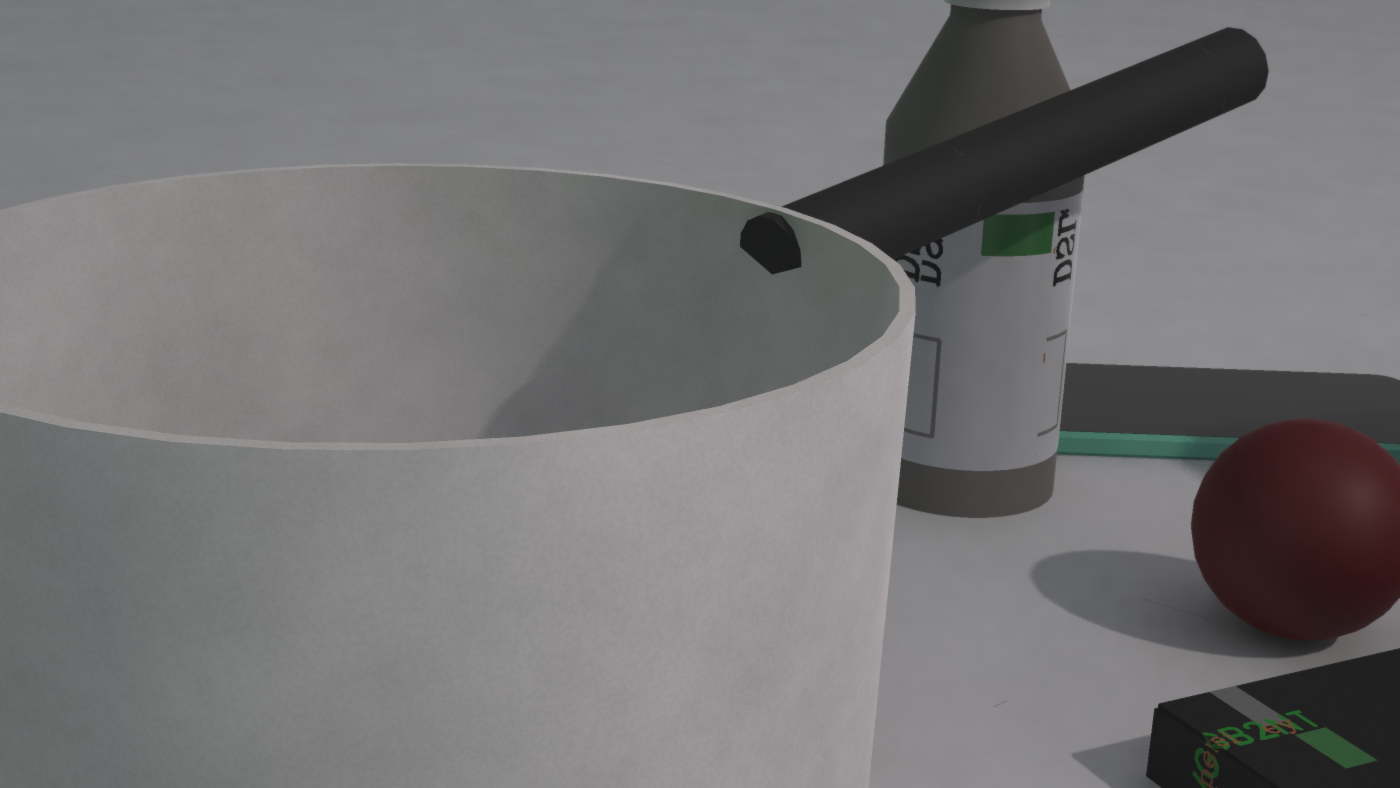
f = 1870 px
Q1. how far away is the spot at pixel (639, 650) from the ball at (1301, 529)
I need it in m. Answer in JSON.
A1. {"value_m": 0.221}

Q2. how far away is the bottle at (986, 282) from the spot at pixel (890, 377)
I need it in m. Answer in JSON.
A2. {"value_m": 0.208}

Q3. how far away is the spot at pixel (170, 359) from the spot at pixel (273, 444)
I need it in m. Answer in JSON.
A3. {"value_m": 0.183}

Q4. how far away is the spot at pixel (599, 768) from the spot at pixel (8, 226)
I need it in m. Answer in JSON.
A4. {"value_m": 0.190}

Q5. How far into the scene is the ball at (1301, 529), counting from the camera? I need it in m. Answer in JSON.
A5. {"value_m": 0.454}

